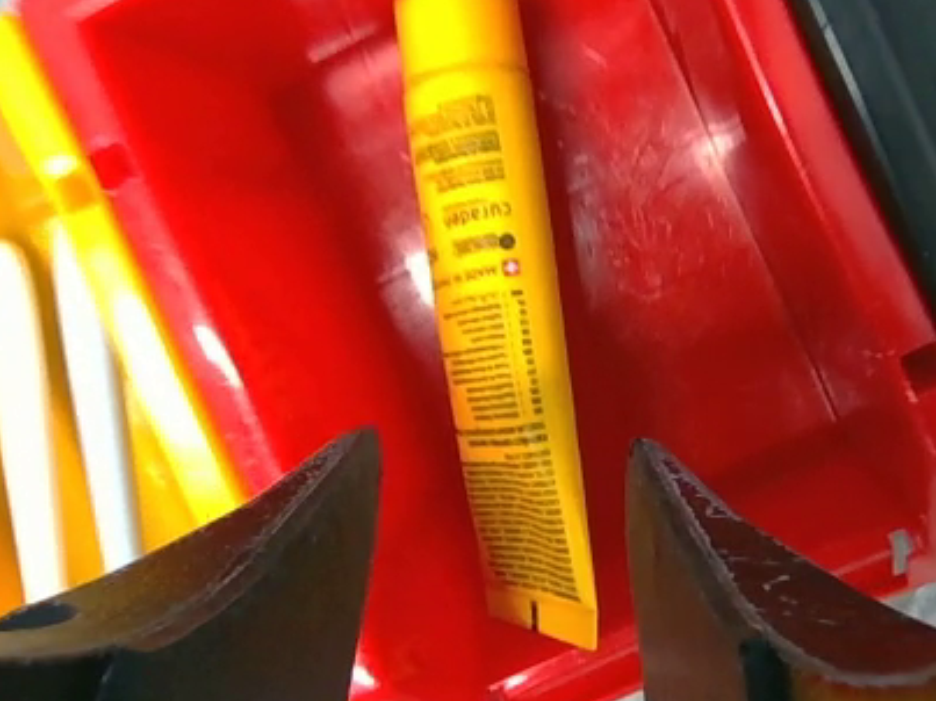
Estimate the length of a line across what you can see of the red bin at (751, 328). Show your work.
Real size ≈ 11.7 cm
Edges: (205, 394), (831, 110)
Apparent size = √((831 − 205)² + (394 − 110)²) = 687 px
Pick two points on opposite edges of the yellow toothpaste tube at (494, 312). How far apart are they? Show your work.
Real size ≈ 2.8 cm
Edges: (438, 320), (558, 304)
Apparent size = √((558 − 438)² + (320 − 304)²) = 121 px
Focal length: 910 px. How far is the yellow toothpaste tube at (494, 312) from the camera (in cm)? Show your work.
Depth = focal length × real size ÷ apparent size = 910 × 2.8 ÷ 121 = 21.1 cm
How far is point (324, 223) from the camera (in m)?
0.216
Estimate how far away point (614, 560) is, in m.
0.212
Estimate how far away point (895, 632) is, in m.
0.072
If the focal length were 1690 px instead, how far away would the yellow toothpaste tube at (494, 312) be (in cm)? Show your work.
Depth = focal length × real size ÷ apparent size = 1690 × 2.8 ÷ 121 = 39.1 cm
